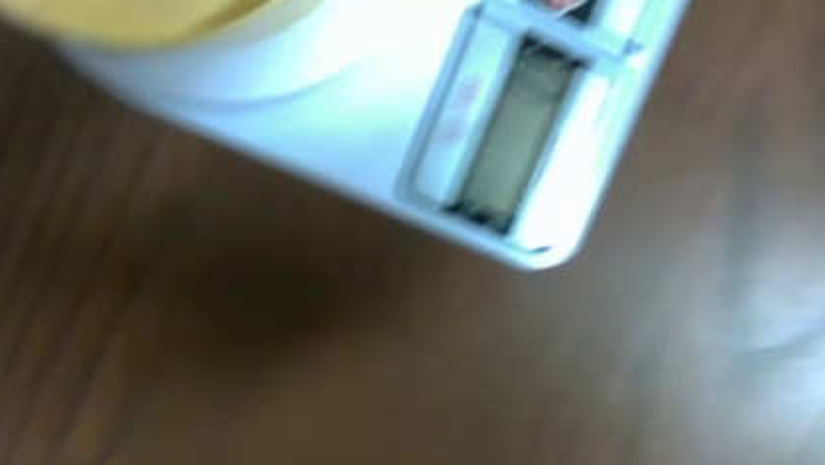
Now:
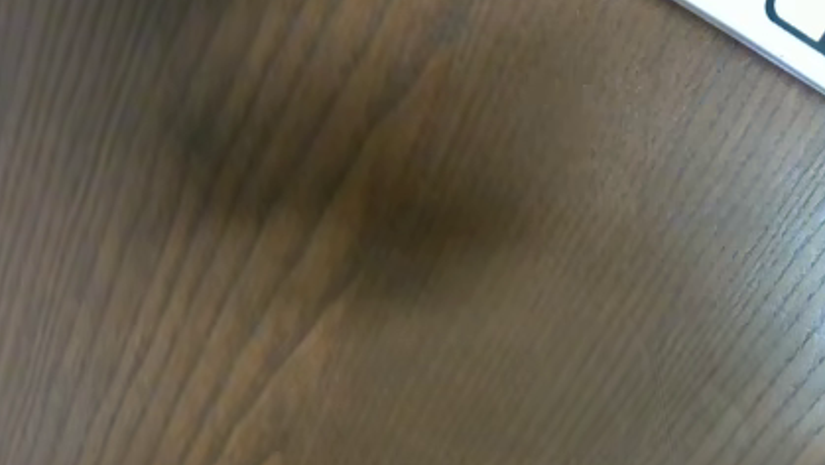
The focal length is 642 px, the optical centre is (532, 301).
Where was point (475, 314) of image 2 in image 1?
[241, 453]
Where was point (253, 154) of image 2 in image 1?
[20, 344]
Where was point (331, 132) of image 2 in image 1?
[90, 317]
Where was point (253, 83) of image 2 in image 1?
[13, 284]
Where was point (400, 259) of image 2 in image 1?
[168, 416]
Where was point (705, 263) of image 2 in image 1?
[423, 380]
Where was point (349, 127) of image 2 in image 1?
[106, 310]
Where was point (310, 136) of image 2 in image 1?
[71, 323]
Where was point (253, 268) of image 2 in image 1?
[31, 445]
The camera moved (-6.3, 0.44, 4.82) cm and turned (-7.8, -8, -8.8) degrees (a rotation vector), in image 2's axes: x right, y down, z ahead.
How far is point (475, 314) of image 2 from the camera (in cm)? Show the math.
Same point in image 1: (241, 453)
Lens distortion: small
Without the rotation = (241, 453) rotated by (7.8, 8, 8.8) degrees = (335, 322)
Disparity in x = 335 - 475 = -140 px
Pixels from centre = 335 - 532 = -197 px
Depth = (focal length * move right - pixels from centre * move ahead) / disparity = (642 * (-6.3) - (-197) * 4.82) / (-140) = (-4044.6 - (-949.54)) / (-140) = -3095.06 / (-140) = 22.1 cm
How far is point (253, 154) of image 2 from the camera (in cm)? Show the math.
Same point in image 1: (20, 344)
Lens distortion: small
Without the rotation = (20, 344) rotated by (7.8, 8, 8.8) degrees = (155, 191)
Disparity in x = 155 - 253 = -98 px
Pixels from centre = 155 - 532 = -377 px
Depth = (focal length * move right - pixels from centre * move ahead) / disparity = (642 * (-6.3) - (-377) * 4.82) / (-98) = (-4044.6 - (-1817.14)) / (-98) = -2227.46 / (-98) = 22.7 cm
